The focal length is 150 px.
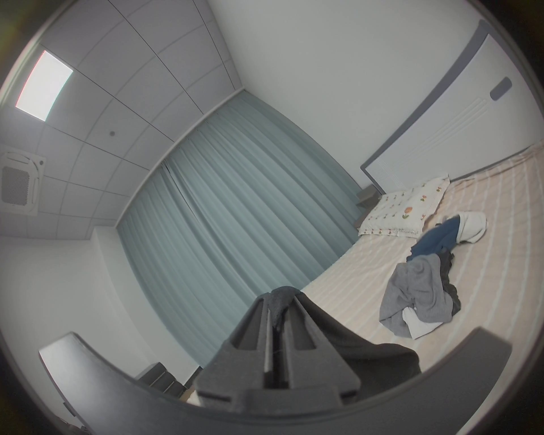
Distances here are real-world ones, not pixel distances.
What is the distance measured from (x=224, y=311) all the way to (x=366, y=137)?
228.4 centimetres

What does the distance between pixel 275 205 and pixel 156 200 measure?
71.21 inches

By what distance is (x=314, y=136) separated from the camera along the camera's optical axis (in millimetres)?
1533

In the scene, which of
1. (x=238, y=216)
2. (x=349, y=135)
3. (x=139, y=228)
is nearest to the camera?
(x=349, y=135)

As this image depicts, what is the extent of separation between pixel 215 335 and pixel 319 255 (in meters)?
1.706

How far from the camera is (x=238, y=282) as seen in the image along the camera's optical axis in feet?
5.167

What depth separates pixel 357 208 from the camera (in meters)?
1.478

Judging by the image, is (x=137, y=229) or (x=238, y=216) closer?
(x=238, y=216)

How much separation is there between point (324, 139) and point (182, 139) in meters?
2.006

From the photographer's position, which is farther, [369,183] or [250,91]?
[250,91]

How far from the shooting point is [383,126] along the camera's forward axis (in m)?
0.715

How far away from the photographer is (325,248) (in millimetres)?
1481

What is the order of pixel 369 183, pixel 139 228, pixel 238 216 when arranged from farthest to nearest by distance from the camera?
1. pixel 139 228
2. pixel 238 216
3. pixel 369 183

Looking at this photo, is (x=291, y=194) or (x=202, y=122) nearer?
(x=291, y=194)

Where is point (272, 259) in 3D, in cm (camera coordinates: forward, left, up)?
(155.0, -1.6, -44.9)

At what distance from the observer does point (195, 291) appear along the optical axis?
1.642m

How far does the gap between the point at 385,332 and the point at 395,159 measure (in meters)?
1.030

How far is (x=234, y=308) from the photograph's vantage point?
1.551 metres

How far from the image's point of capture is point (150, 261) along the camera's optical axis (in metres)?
1.786

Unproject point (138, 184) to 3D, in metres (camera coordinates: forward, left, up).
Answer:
(1.853, 2.176, 0.540)

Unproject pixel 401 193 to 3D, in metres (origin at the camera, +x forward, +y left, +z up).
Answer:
(0.839, -0.947, 0.171)

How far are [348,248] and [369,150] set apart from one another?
991mm

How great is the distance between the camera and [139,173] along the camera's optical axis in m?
1.734
